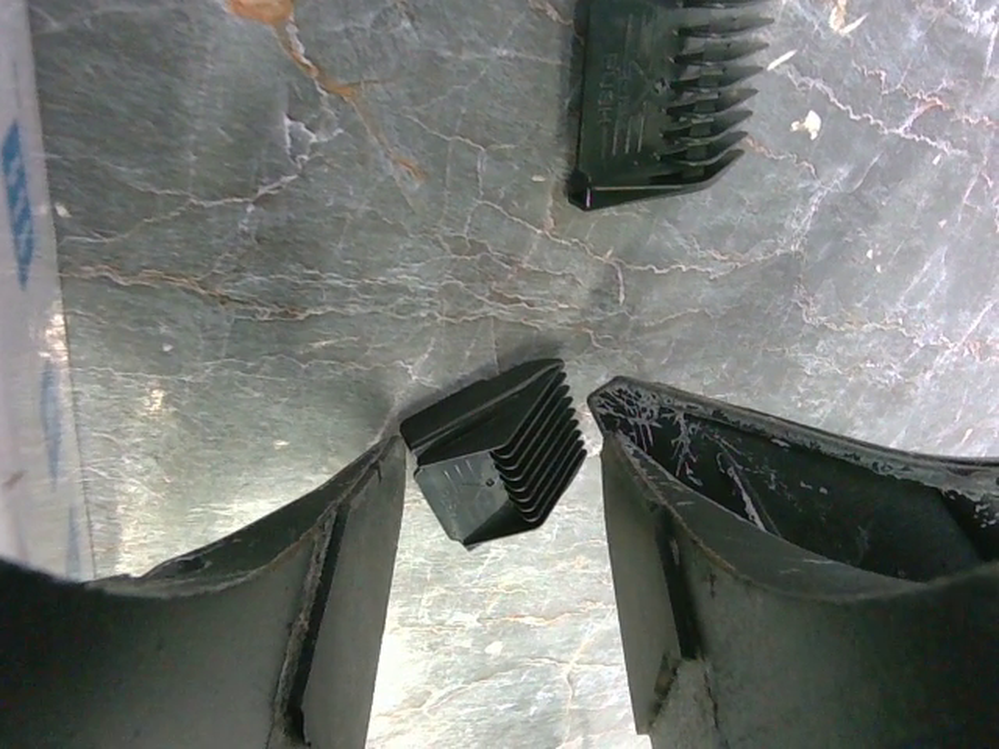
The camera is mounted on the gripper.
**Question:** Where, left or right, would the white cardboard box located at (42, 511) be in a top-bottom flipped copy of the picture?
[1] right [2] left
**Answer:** 2

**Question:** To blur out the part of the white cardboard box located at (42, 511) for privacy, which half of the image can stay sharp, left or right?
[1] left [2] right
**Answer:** 2

